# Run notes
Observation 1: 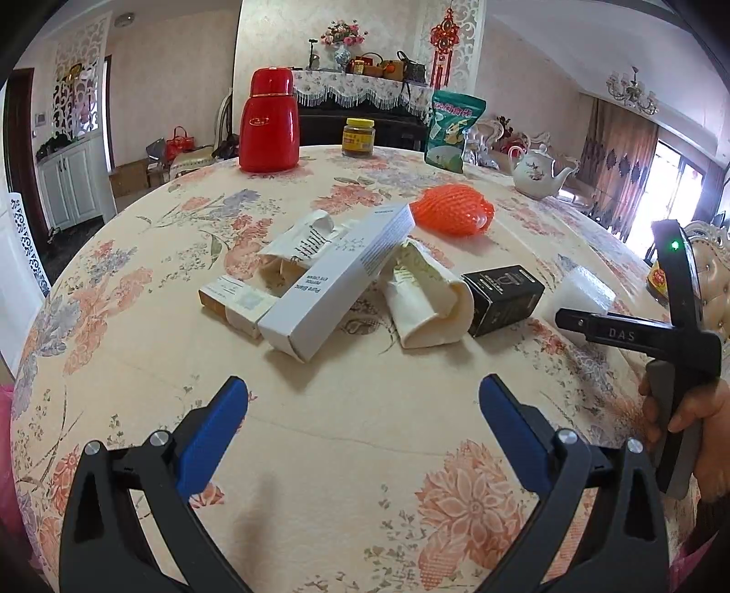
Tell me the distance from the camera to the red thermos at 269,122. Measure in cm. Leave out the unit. 46.2
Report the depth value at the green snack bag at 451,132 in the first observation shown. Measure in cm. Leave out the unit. 65.5
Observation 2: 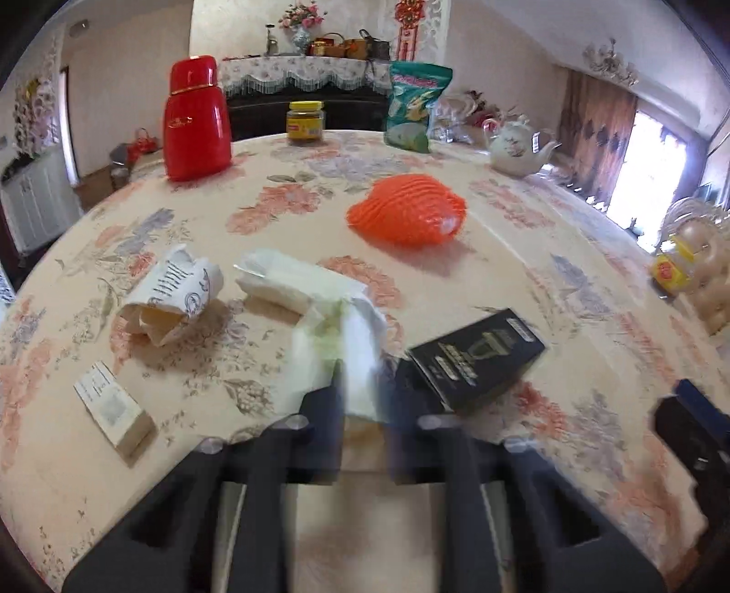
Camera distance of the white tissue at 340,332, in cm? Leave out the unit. 13.7
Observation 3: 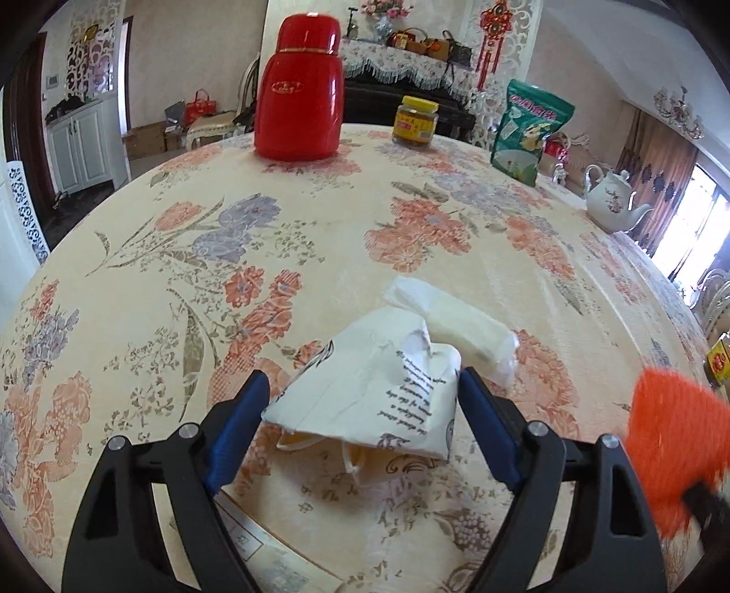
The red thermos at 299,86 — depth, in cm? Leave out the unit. 29.2
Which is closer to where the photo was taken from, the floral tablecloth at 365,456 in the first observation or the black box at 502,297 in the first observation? floral tablecloth
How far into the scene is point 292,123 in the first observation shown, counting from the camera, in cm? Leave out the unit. 49.4
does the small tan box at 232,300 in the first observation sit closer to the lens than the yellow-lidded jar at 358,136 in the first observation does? yep
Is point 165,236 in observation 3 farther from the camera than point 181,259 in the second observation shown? yep
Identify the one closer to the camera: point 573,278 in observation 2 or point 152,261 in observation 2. point 152,261 in observation 2
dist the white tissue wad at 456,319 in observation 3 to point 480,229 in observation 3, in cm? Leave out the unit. 19.4
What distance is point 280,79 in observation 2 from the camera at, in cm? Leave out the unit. 160.9
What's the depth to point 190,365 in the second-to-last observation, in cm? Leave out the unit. 15.2
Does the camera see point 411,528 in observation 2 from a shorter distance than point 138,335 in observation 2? yep
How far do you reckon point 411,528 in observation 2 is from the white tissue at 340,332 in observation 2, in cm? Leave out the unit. 10.5
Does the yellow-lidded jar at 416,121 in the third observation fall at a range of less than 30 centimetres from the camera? nope
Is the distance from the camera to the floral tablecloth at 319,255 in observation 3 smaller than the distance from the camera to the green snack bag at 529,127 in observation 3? yep
